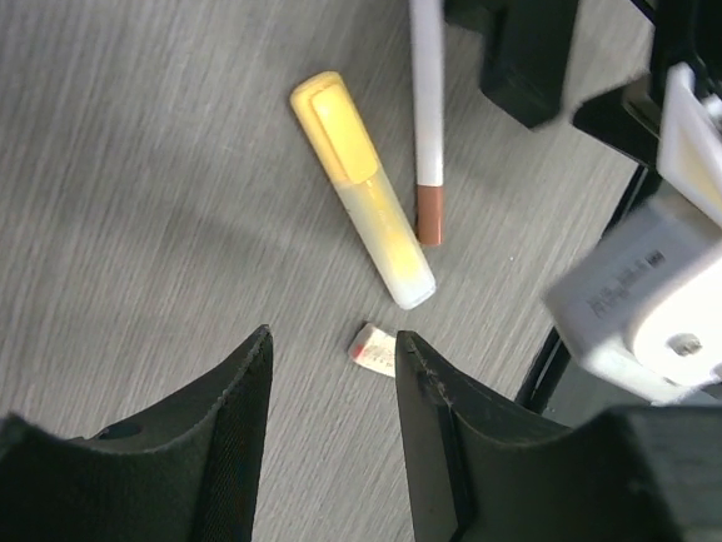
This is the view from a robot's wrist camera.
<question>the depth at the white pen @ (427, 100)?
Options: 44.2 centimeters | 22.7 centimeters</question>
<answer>22.7 centimeters</answer>
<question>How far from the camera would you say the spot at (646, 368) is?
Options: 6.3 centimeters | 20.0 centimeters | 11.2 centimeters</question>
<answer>11.2 centimeters</answer>
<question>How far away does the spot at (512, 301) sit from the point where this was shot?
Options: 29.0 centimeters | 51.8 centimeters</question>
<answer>29.0 centimeters</answer>
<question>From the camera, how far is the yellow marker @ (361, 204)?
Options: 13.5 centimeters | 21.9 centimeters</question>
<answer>21.9 centimeters</answer>
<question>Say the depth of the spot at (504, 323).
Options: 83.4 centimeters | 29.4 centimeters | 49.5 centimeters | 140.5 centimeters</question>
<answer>29.4 centimeters</answer>
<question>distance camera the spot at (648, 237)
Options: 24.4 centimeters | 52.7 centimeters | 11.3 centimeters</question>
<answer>11.3 centimeters</answer>
